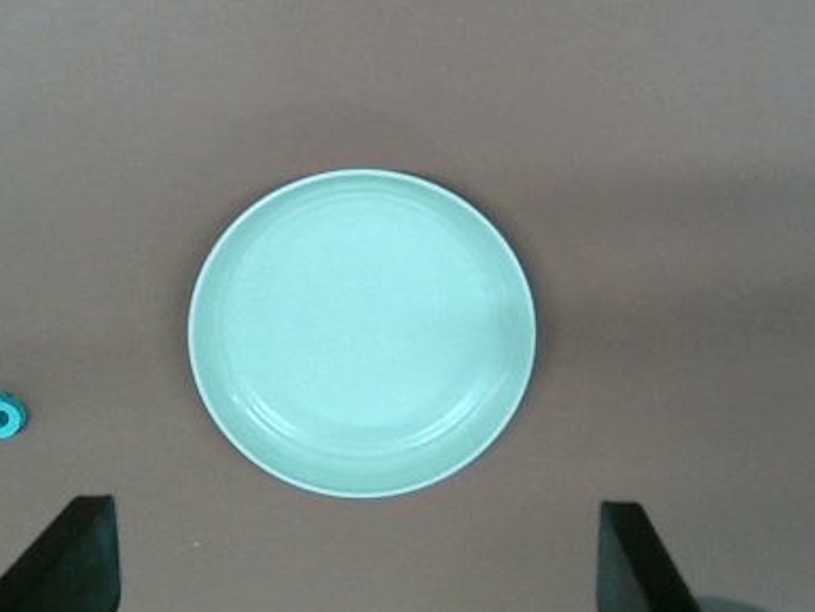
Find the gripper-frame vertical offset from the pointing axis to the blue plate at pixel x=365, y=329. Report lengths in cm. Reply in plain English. For the arm to point straight at the blue plate at pixel x=365, y=329, its up/down shift in gripper coordinates is 4 centimetres down.
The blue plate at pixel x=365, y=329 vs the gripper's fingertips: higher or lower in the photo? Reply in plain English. The blue plate at pixel x=365, y=329 is higher in the photo.
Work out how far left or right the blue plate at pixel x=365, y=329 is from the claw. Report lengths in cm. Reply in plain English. Roughly 2 centimetres left for the blue plate at pixel x=365, y=329.
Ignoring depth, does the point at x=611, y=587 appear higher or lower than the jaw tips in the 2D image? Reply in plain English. The point at x=611, y=587 is lower in the 2D image.
